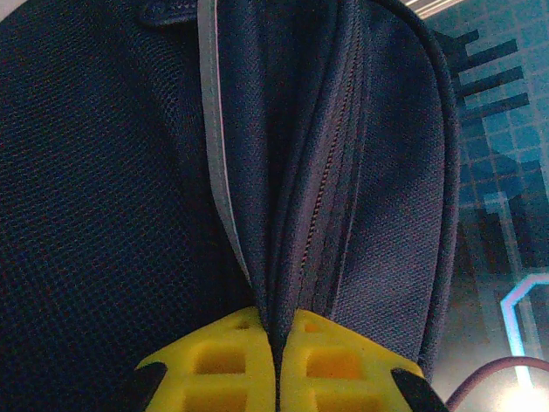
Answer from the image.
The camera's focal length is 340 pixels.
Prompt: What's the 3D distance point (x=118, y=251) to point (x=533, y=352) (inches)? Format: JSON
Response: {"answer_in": 28.9}

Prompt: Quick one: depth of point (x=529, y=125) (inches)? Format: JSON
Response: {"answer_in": 21.2}

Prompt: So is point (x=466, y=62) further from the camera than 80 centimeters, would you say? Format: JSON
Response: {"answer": false}

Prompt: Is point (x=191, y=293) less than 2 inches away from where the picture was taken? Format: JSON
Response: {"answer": false}

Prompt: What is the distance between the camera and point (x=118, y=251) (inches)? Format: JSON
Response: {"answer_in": 4.0}

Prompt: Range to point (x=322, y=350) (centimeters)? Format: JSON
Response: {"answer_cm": 7.0}

